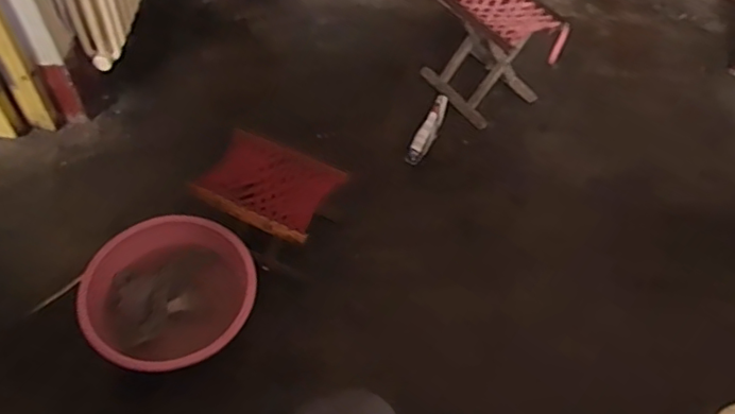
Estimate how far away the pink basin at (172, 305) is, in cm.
133.9
